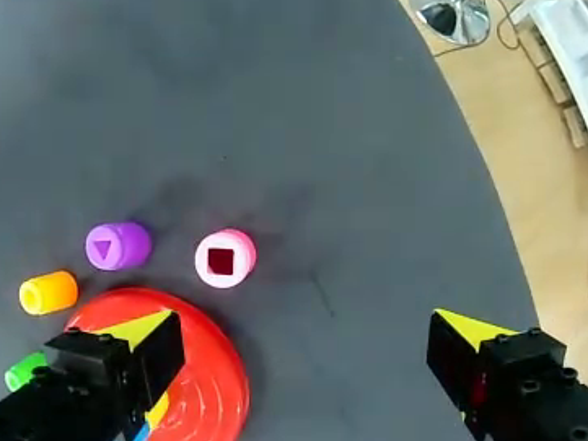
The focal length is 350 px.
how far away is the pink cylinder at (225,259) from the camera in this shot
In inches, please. around 9 in
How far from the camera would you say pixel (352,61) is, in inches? around 11 in
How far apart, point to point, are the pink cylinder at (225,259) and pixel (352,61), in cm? around 19 cm
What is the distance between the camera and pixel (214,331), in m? around 0.25 m
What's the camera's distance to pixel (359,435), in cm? around 26 cm
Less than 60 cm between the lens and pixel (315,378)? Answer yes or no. yes
